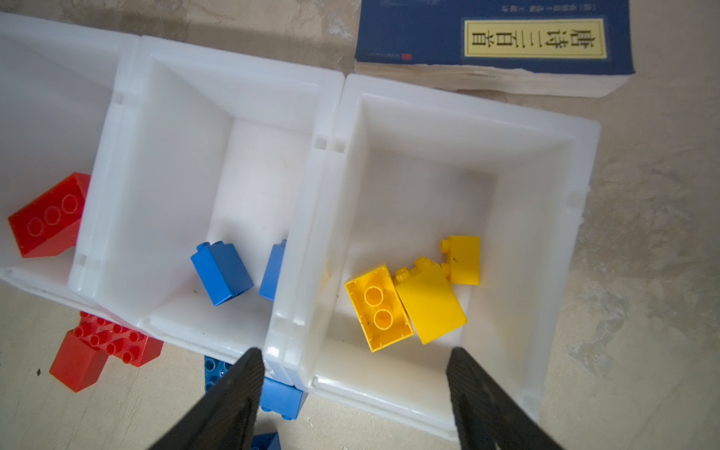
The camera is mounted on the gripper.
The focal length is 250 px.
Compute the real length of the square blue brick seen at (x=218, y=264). approx. 0.043 m
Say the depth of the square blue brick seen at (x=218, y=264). approx. 0.186 m
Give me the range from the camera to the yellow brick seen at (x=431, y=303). approx. 0.165 m
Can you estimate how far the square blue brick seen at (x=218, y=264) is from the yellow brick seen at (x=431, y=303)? approx. 0.152 m
